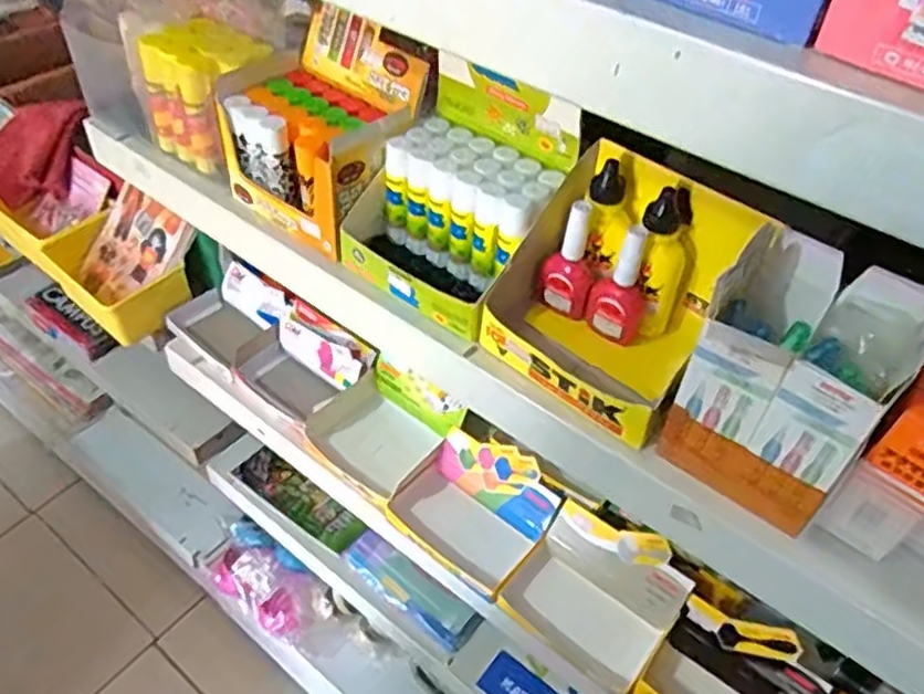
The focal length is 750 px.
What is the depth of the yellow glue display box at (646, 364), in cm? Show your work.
Endpoints: (692, 179), (554, 396)
Actual span ≈ 16.5 cm
Span in pixels = sqrt((692 - 554)^2 + (396 - 179)^2) = 257 px
Distance = focal length * actual span / span in pixels = 750 * 16.5 / 257 = 48.2 cm
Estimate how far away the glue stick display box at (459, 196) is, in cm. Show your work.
Endpoints: (521, 82), (398, 299)
Actual span ≈ 17.5 cm
Span in pixels = sqrt((521 - 398)^2 + (299 - 82)^2) = 249 px
Distance = focal length * actual span / span in pixels = 750 * 17.5 / 249 = 52.7 cm
